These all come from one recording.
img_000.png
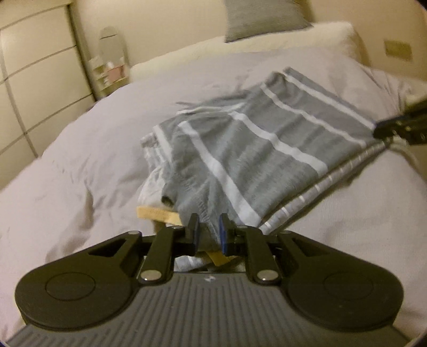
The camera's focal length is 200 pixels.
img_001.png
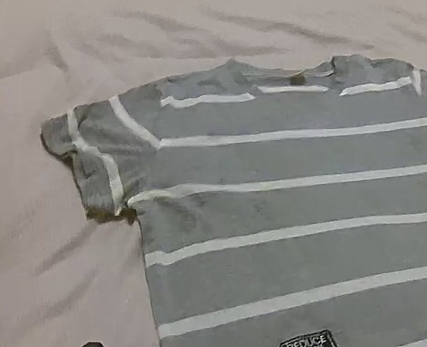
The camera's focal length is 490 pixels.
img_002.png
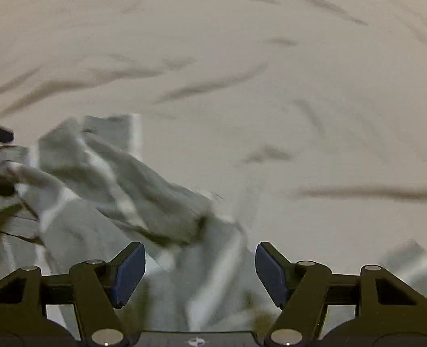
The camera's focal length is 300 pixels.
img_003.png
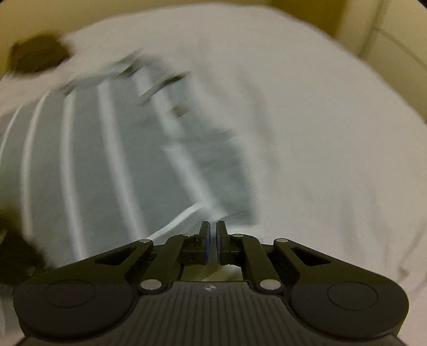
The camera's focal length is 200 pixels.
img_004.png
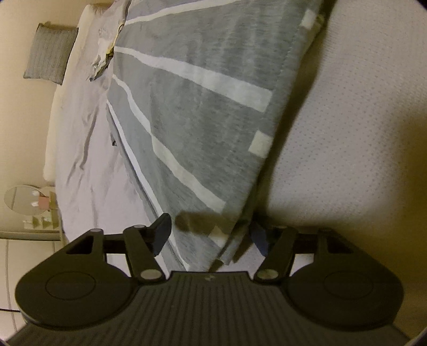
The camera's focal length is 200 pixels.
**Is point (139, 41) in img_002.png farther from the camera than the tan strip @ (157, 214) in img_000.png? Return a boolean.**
True

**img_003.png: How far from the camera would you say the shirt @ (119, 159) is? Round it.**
9 inches

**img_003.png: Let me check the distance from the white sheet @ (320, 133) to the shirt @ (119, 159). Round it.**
11 inches

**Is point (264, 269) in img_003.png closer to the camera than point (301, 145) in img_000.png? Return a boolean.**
True

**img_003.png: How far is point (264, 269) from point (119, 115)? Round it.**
11 inches

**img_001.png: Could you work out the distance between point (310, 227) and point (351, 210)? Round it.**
2 inches

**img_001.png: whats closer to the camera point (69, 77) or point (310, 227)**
Point (310, 227)

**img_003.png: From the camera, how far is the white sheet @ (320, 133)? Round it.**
10 inches

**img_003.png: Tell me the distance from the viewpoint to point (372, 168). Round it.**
9 inches

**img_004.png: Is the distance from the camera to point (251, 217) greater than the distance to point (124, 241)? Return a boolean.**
True

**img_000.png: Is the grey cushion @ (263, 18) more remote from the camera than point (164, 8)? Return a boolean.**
False

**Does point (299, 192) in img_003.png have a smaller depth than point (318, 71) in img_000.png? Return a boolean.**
True

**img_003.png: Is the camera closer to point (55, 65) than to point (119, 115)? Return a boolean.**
False

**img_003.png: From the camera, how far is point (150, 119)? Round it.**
10 inches

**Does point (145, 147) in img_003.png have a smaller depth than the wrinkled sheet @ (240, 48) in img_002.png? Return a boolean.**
True

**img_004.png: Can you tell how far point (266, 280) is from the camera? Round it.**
2 inches

